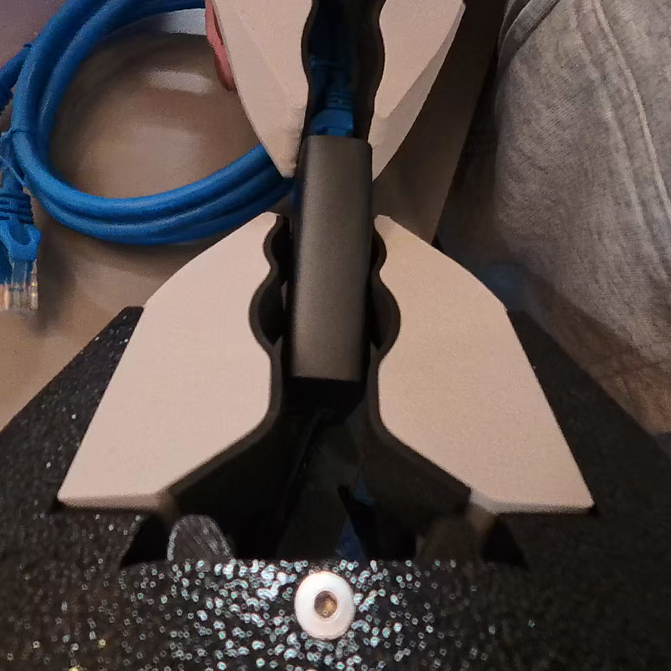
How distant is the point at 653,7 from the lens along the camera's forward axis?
0.109 m

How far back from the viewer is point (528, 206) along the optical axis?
169 millimetres

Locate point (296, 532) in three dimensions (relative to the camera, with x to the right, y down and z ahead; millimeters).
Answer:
(-10, 48, 137)

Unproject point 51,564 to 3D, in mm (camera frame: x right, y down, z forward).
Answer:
(-32, 25, 60)

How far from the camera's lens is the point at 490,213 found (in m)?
0.192

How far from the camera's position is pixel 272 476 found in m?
0.081

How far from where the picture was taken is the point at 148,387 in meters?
0.079

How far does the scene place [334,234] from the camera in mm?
105

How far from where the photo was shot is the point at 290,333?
0.101 meters

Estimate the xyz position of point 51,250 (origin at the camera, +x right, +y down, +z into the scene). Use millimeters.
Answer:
(-91, -29, 154)

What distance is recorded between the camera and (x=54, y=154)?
16.5 cm

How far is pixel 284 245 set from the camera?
0.122 metres
